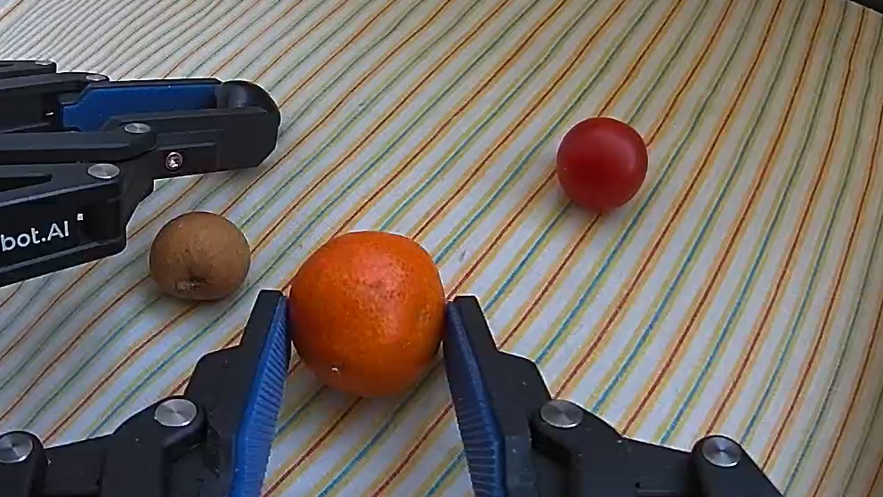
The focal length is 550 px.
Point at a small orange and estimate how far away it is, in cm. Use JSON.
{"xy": [368, 297], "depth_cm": 10.7}
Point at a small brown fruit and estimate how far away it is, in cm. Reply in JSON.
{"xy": [196, 253], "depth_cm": 13.8}
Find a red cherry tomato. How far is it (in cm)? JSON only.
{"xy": [602, 165], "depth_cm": 13.1}
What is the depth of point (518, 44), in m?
0.182
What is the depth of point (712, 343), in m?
0.113
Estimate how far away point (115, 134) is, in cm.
12.6
